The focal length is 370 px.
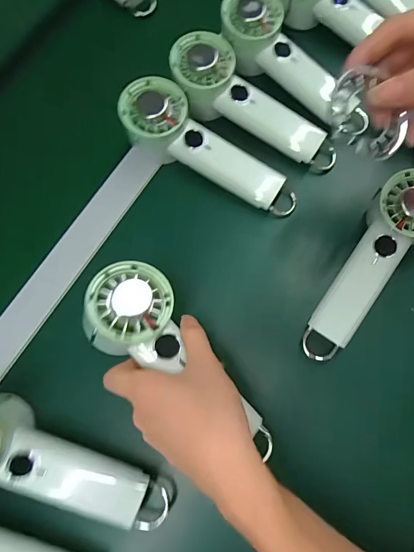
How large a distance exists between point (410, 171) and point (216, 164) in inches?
7.40

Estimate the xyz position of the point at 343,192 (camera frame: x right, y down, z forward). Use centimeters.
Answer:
(15.5, -9.6, 39.3)

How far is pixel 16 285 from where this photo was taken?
96.2cm

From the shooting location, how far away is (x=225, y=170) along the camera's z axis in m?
0.375

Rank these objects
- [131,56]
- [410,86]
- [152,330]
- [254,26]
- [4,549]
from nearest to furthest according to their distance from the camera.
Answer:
[410,86], [152,330], [4,549], [254,26], [131,56]

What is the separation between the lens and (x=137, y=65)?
2.163 feet

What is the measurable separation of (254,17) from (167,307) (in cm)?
31.4

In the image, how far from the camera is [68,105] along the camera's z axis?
746mm

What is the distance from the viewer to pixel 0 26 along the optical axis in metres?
0.618

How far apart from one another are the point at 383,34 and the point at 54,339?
1.365 feet

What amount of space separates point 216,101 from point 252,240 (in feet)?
0.514

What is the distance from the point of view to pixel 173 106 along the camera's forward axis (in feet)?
1.204

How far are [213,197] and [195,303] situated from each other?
124mm

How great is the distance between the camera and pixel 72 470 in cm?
33.5

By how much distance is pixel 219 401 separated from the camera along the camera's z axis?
260 millimetres

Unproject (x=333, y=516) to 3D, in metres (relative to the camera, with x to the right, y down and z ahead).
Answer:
(0.114, 0.213, 0.322)

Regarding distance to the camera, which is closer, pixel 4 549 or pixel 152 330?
pixel 152 330

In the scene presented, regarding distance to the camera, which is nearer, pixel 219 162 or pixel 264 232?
pixel 219 162

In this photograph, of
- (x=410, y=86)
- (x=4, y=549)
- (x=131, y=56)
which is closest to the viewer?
(x=410, y=86)

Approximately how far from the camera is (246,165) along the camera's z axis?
1.227ft

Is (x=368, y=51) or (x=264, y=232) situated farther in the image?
(x=264, y=232)

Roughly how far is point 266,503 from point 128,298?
17.2 cm

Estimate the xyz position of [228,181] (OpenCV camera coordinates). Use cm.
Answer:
(2.5, -10.0, 37.8)
